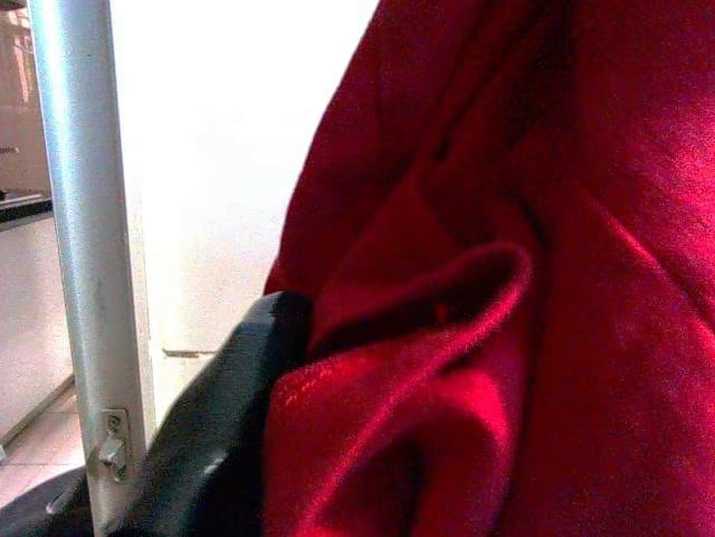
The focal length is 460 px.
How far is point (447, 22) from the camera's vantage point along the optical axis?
0.237 feet

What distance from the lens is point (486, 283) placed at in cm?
6.0

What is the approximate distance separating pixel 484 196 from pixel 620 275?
0.078ft

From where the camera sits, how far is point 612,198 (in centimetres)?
5.8

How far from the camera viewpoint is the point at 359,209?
8.7 cm

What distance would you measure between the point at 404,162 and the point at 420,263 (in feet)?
0.071

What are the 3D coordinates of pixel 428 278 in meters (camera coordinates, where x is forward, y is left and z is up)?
(0.065, -0.009, -0.001)

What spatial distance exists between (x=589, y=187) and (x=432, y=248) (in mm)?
23

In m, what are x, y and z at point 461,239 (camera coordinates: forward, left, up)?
(0.071, -0.015, 0.005)

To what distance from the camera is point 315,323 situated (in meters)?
0.076

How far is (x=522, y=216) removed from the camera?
0.066 meters

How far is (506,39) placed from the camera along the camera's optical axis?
0.070m

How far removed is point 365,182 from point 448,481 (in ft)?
0.173

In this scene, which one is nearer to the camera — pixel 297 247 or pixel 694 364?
pixel 694 364

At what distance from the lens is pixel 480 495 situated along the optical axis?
5.4cm

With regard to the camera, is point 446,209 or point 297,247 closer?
point 446,209
